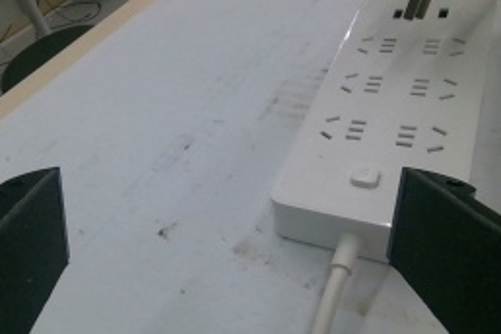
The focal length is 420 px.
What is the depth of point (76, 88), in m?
0.412
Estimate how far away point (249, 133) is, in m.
0.299
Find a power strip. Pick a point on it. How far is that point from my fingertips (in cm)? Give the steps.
Where the fingertips would meet: at (226, 214), depth ≈ 11.4 cm
Power strip: at (391, 119), depth ≈ 23.0 cm
Ahead = object depth - fingertip depth = 23.0 - 11.4 = 11.6 cm
Right of the fingertips ≈ 10.0 cm
Down from the fingertips ≈ -4.4 cm
Distance = √(ahead² + right² + down²) = √(11.6² + 10.0² + (-4.4)²) = 15.9 cm
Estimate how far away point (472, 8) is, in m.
0.278
